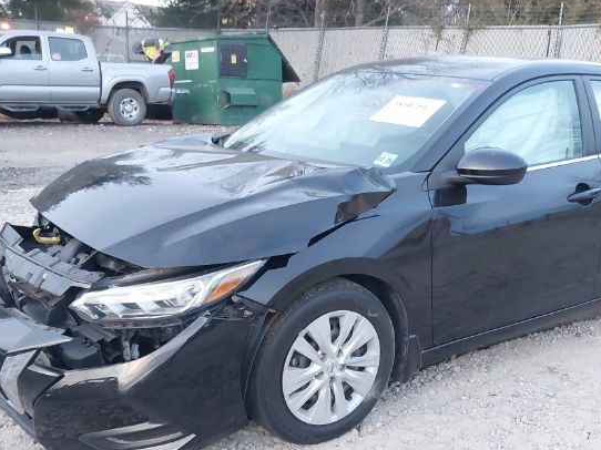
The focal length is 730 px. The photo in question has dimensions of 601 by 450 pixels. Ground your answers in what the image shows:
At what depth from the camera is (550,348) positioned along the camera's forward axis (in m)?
4.11

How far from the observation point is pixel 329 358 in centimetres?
300

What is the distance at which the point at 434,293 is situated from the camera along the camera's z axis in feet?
10.8

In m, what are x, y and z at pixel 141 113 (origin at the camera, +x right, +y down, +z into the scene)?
(-3.34, -2.33, 15.93)

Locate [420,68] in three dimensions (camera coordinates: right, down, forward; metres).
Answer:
(0.68, -0.88, 4.13)

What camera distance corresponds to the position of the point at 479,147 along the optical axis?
3.43 meters

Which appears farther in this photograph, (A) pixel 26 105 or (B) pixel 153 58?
(B) pixel 153 58

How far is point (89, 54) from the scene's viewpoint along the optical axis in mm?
14965

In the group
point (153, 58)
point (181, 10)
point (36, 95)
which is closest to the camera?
point (36, 95)

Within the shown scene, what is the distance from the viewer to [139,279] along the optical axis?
106 inches

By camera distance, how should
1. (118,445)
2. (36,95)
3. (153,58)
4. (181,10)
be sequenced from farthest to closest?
(181,10), (153,58), (36,95), (118,445)

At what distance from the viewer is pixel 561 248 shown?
146 inches

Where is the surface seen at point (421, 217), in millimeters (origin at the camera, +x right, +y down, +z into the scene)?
(532, -31, 3191)

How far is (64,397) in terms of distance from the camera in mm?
2589

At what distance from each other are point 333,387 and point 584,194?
5.68 feet

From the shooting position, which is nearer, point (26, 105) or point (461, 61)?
point (461, 61)

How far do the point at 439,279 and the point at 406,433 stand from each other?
0.70 m

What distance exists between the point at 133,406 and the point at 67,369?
0.89 feet

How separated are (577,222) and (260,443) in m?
1.98

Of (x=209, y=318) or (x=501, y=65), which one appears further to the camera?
(x=501, y=65)

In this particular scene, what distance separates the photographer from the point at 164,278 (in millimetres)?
2698

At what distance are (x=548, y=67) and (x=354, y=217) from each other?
1.61 meters

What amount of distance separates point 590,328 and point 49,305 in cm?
321
